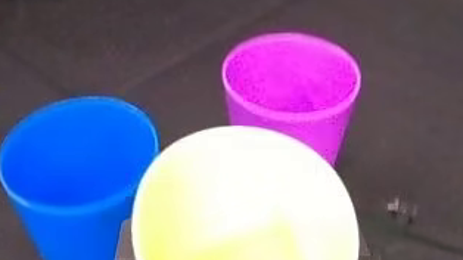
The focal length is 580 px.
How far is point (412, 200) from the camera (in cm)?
31.1
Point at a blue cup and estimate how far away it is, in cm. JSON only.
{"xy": [72, 161], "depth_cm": 26.8}
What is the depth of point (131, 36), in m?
0.448
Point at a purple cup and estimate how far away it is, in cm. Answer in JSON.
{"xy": [292, 83], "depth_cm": 31.3}
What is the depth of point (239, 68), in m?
0.293
